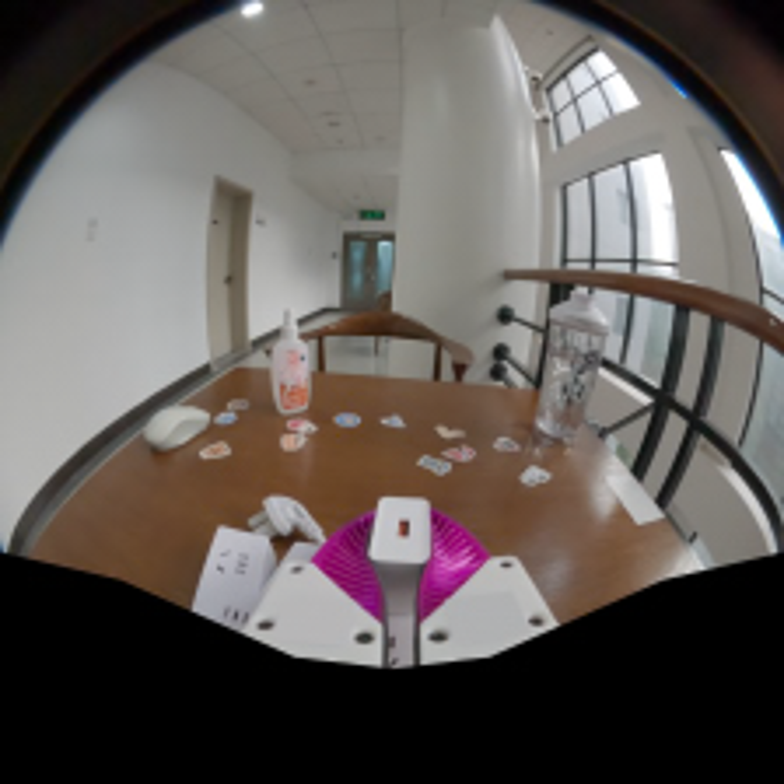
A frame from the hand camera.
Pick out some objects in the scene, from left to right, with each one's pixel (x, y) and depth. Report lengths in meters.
white computer mouse: [176, 425]; 0.316 m
colorful sticker: [215, 449]; 0.328 m
white pump bottle: [292, 379]; 0.410 m
colorful sticker: [292, 442]; 0.361 m
brown wooden chair: [365, 323]; 1.092 m
colorful sticker: [439, 467]; 0.332 m
colorful sticker: [463, 453]; 0.361 m
colorful sticker: [533, 477]; 0.313 m
clear plastic water bottle: [579, 330]; 0.323 m

